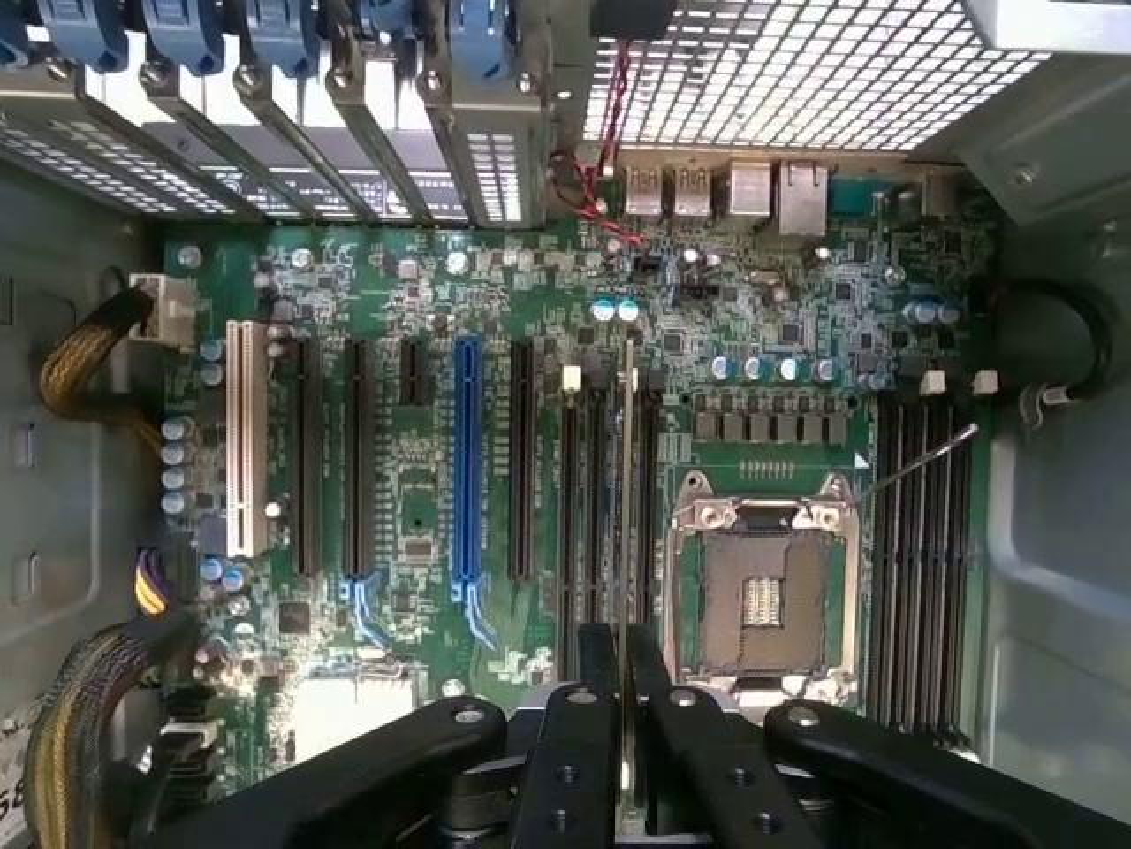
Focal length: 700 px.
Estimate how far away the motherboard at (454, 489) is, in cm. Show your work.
True size: about 27.5 cm
Edges: (165, 510), (884, 460)
Size in pixels = sqrt((884 - 165)^2 + (510 - 460)^2) = 721 px
Depth = focal length * true size / size in pixels = 700 * 27.5 / 721 = 26.7 cm
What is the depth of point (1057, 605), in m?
0.243
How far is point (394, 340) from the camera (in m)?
0.265
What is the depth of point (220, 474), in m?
0.263
